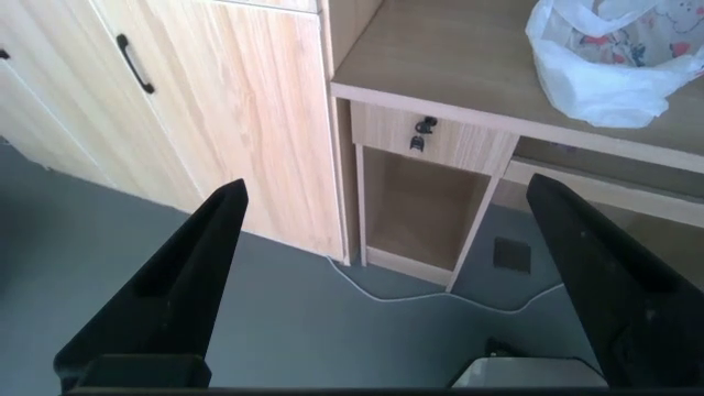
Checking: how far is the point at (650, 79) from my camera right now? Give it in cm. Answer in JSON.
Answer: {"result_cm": 48.2}
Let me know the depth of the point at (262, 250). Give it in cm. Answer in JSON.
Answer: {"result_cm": 119.2}
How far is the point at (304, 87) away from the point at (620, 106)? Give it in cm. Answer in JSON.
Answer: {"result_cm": 47.6}
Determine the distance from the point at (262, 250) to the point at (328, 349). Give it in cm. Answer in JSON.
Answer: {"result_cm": 38.4}
